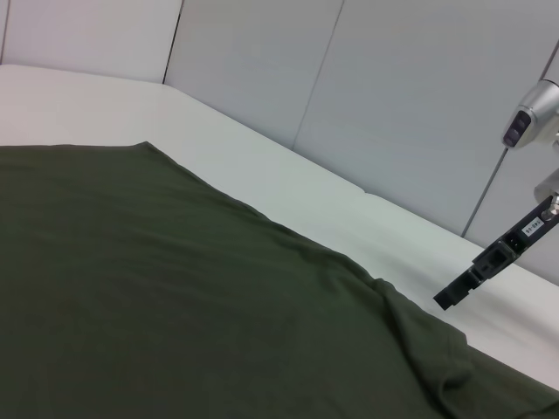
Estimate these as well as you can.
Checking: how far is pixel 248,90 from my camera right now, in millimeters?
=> ~1123 mm
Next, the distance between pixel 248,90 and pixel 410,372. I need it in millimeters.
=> ~789 mm
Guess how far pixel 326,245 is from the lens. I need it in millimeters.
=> ~673 mm
